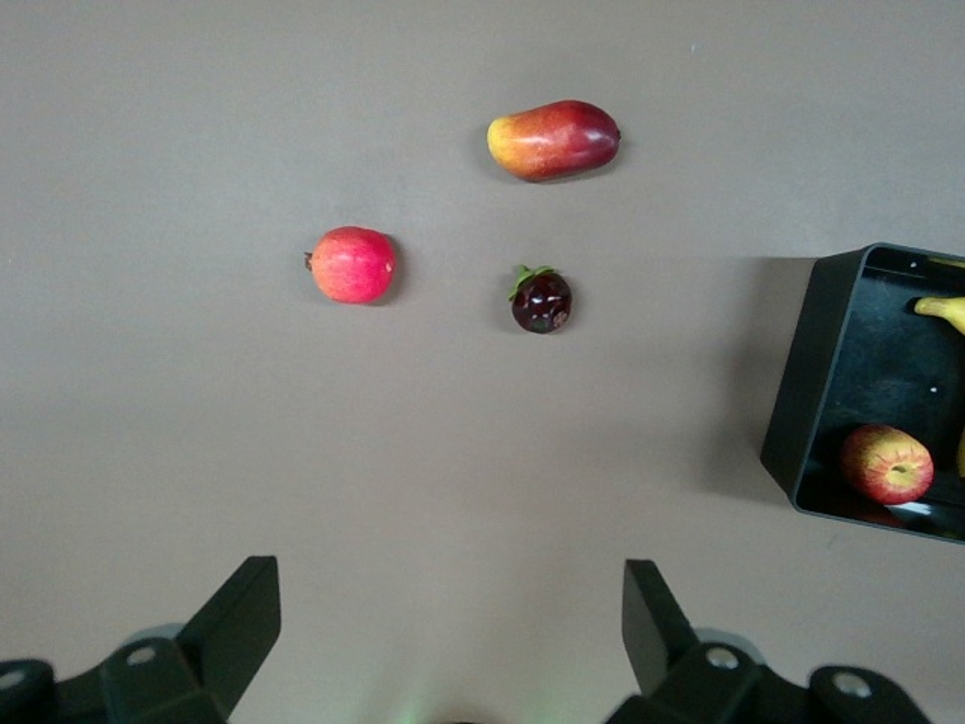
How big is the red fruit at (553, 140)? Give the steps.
True span ≈ 11.5 cm
Edge pixels: (493, 157), (615, 124)
Span in pixels = √((615 - 493)² + (157 - 124)²) = 126 px
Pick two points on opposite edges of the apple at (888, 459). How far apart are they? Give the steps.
True span ≈ 6.8 cm
Edge pixels: (870, 497), (902, 432)
Span in pixels = √((902 - 870)² + (497 - 432)²) = 72 px
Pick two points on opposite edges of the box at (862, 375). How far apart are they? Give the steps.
True span ≈ 24.8 cm
Edge pixels: (862, 249), (862, 522)
Span in pixels = 522 - 249 = 273 px
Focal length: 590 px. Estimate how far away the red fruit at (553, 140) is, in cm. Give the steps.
Distance from the camera = focal length × true span / span in pixels = 590 × 11.5 / 126 = 53.8 cm
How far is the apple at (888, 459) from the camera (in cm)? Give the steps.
Distance from the camera = focal length × true span / span in pixels = 590 × 6.8 / 72 = 55.7 cm
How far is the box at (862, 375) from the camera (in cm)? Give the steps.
Distance from the camera = focal length × true span / span in pixels = 590 × 24.8 / 273 = 53.6 cm
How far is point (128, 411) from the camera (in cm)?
66.4
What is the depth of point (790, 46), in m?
0.546
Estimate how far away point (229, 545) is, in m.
0.685
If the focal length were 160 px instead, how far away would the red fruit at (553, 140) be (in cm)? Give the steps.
Distance from the camera = focal length × true span / span in pixels = 160 × 11.5 / 126 = 14.6 cm
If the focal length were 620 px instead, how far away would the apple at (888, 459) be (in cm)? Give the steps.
Distance from the camera = focal length × true span / span in pixels = 620 × 6.8 / 72 = 58.6 cm
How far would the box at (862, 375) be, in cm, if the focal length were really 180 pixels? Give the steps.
Distance from the camera = focal length × true span / span in pixels = 180 × 24.8 / 273 = 16.4 cm
